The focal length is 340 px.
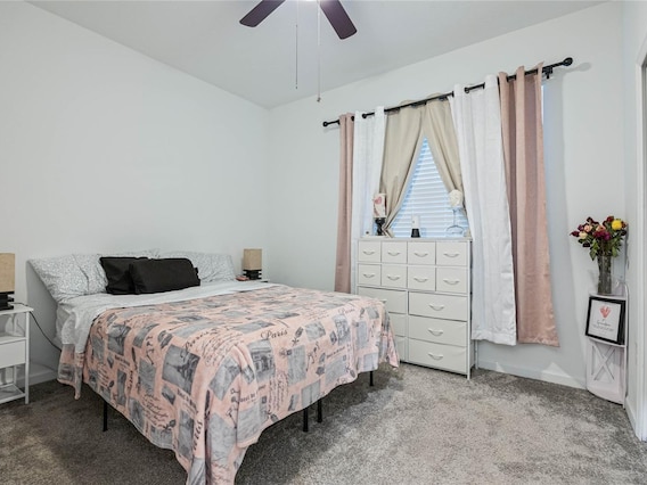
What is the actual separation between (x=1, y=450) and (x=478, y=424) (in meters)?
2.61

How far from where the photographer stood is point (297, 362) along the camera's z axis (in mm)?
1695

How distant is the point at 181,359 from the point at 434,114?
2973 millimetres

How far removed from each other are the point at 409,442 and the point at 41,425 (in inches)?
84.2

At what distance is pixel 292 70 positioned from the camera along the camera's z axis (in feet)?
11.9

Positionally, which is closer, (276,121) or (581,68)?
(581,68)

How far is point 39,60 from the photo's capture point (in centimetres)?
270

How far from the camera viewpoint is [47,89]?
2.74 metres

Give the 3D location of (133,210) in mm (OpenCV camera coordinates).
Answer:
(-1799, -308, 3279)

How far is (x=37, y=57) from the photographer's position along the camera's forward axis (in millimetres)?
2685

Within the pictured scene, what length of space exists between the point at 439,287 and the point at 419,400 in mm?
930

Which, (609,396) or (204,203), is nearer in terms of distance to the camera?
(609,396)

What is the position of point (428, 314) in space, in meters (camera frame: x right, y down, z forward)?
(0.90, 0.62, 2.94)

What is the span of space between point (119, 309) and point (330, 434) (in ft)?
4.82

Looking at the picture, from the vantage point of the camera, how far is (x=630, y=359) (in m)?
2.18

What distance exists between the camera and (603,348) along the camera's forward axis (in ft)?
8.08

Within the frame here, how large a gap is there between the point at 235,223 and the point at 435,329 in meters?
2.64

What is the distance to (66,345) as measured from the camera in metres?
2.19

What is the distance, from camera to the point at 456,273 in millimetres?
2820

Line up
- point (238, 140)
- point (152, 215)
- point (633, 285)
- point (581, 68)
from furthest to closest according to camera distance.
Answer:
point (238, 140) → point (152, 215) → point (581, 68) → point (633, 285)

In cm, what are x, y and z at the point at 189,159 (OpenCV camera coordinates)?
(-145, -90, 375)

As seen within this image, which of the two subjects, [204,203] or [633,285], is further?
[204,203]

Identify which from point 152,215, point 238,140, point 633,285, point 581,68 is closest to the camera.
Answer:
point 633,285
